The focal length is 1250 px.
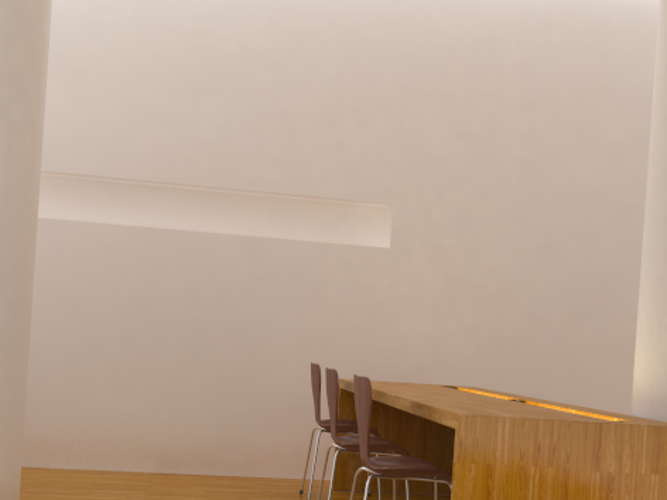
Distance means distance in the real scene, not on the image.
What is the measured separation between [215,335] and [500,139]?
2048mm

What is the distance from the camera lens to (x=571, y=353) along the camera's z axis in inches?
295

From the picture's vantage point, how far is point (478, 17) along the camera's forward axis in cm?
756

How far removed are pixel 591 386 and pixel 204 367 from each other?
7.59 feet

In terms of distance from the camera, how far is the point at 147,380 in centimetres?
721

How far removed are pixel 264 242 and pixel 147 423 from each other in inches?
48.1

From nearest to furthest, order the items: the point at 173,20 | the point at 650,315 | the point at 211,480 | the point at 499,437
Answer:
1. the point at 499,437
2. the point at 650,315
3. the point at 211,480
4. the point at 173,20

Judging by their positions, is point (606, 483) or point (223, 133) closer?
point (606, 483)

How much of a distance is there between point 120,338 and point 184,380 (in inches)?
16.6

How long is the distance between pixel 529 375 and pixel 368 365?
980mm

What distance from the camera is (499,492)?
369 centimetres

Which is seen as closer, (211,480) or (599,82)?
(211,480)

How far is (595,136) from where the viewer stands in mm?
7592

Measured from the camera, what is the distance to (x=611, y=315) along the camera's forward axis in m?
7.53

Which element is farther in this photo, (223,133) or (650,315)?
(223,133)

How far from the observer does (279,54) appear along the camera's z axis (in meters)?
7.41

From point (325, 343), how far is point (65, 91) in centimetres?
201

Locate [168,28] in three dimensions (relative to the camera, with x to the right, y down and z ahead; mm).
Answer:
(-911, -1234, 7358)

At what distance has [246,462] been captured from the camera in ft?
23.7

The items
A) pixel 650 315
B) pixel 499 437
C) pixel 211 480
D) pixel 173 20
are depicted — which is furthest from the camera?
pixel 173 20

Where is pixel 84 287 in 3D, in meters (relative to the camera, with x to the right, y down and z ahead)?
(-1.38, 0.22, 7.21)

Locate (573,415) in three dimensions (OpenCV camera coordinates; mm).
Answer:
(787, 545, 4053)

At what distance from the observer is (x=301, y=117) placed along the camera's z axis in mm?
7404
